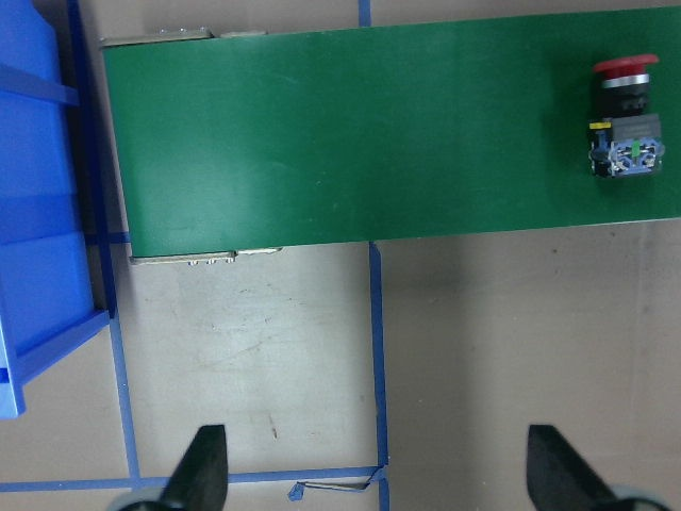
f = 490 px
| left-right and up-down from the gripper axis to the red cap | Right by 18cm, up by 17cm |
| the red cap forward offset from the gripper tips along the gripper's axis | 20cm |
